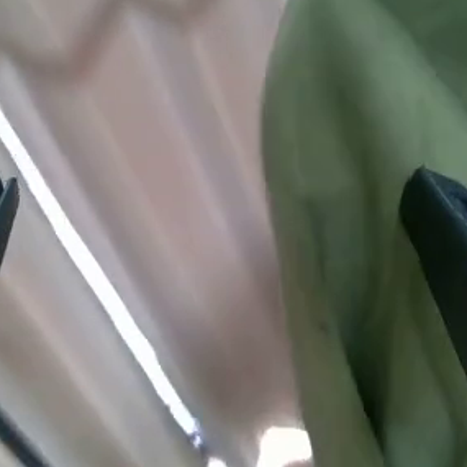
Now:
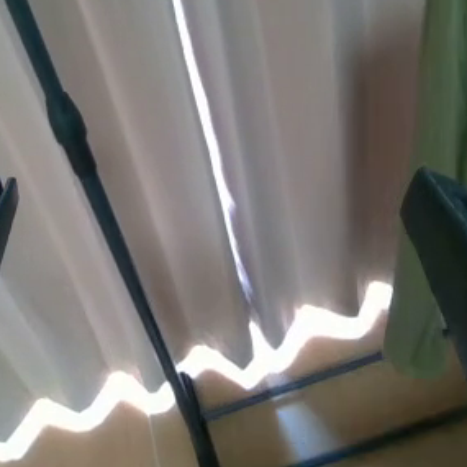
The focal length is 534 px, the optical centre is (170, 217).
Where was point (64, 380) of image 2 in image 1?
out of view
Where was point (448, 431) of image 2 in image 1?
out of view
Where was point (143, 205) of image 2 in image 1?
[53, 376]
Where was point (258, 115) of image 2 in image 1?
[145, 260]
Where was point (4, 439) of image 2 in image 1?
out of view
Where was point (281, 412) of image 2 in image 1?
out of view
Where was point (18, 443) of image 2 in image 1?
out of view
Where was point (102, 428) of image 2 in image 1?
out of view
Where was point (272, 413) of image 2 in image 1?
out of view
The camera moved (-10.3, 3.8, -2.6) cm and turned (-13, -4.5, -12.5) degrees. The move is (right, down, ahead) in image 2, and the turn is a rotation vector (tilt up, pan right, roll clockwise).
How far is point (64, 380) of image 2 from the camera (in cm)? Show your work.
Same point in image 1: out of view, so can't triangulate
Depth by eye ≈ 113.4 cm
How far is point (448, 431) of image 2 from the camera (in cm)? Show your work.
Same point in image 1: out of view, so can't triangulate
Depth by eye ≈ 101.1 cm
